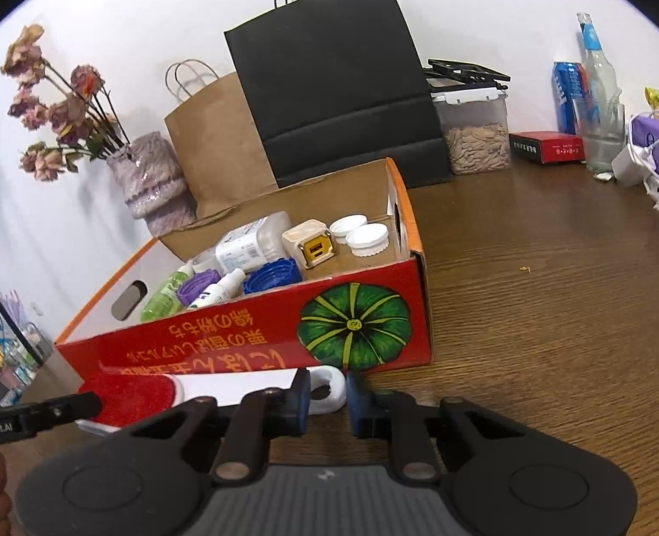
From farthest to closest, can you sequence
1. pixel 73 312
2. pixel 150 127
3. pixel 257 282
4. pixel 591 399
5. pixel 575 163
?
pixel 73 312 > pixel 150 127 > pixel 575 163 > pixel 257 282 > pixel 591 399

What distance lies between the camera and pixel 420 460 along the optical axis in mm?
55

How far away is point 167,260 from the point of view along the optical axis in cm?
40.0

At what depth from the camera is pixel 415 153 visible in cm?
41.4

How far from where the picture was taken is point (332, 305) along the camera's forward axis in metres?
0.151

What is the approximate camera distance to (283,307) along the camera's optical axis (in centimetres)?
15.4

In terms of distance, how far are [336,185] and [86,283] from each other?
3.397 ft

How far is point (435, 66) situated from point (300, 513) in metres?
0.475

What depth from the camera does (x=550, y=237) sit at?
9.11 inches

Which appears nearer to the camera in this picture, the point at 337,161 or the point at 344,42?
the point at 344,42

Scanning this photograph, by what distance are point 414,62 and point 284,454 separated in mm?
443

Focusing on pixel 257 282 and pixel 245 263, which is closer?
pixel 257 282

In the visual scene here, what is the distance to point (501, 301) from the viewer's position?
19.1 cm

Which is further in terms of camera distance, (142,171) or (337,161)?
(142,171)

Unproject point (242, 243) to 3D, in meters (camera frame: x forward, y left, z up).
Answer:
(0.328, 0.091, 0.026)

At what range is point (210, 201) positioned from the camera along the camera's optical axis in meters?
0.572

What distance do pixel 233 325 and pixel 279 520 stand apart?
134mm

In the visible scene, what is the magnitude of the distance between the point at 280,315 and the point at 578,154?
499 mm

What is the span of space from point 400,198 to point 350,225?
13.4 cm

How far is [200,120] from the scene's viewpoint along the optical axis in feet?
1.629

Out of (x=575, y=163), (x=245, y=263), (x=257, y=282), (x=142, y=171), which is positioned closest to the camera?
(x=257, y=282)

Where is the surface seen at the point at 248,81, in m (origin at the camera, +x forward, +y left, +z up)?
(0.405, 0.118, 0.281)

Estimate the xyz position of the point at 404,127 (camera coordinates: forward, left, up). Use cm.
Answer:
(39.8, -10.2, 19.5)
